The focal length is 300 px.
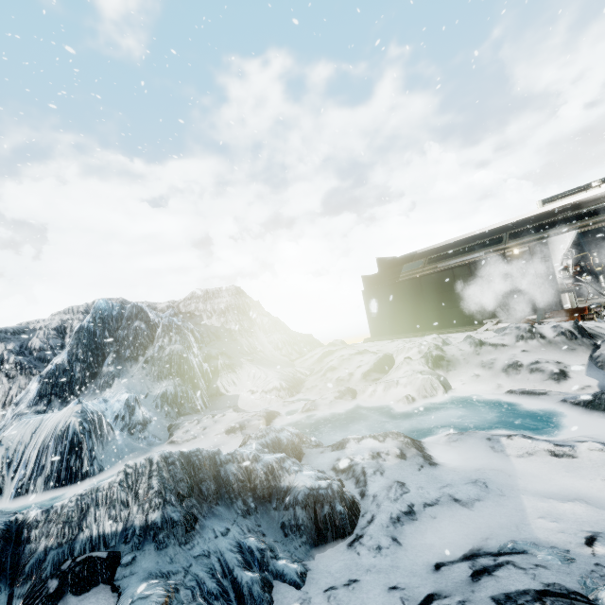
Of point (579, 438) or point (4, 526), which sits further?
point (579, 438)

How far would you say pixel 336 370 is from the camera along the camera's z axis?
1100 centimetres

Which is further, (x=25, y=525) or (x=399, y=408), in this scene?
(x=399, y=408)

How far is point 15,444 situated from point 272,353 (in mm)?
9974

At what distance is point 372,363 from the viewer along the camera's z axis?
10.1 metres

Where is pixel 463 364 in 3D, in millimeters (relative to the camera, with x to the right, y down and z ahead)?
(4558, 1751, 8555)

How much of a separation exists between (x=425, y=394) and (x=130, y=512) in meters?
6.67

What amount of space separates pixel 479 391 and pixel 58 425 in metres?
9.89

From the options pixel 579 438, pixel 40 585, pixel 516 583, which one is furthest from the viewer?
pixel 579 438

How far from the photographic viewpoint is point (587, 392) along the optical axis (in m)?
5.95

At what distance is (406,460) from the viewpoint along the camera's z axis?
434 centimetres

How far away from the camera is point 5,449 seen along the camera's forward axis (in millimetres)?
6602

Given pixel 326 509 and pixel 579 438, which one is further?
pixel 579 438

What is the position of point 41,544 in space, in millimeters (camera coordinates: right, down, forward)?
(-2282, 2117, 2641)

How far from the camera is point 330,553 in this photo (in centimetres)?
303

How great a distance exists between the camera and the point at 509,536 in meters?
2.81

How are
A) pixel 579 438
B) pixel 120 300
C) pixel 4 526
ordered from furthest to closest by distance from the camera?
pixel 120 300
pixel 579 438
pixel 4 526

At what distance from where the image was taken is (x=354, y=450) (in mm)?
4707

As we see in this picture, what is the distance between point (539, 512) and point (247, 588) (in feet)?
9.54

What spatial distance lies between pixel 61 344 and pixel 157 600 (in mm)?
16016

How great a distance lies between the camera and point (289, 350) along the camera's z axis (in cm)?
1585

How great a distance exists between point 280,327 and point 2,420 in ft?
37.5

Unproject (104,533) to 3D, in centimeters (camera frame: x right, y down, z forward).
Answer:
(-179, 209, 274)
